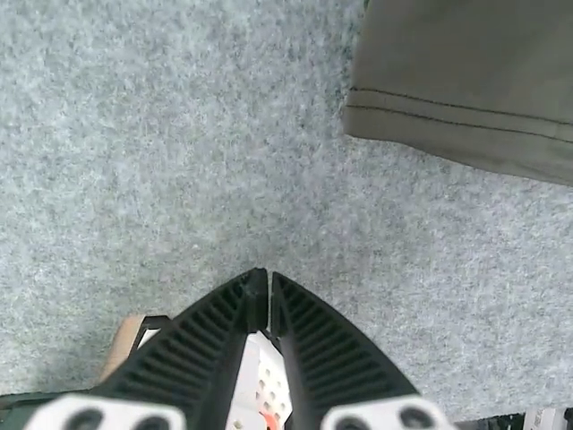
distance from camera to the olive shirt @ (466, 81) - 167 mm
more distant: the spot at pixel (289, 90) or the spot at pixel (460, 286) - the spot at pixel (460, 286)
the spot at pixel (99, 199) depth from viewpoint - 214 mm
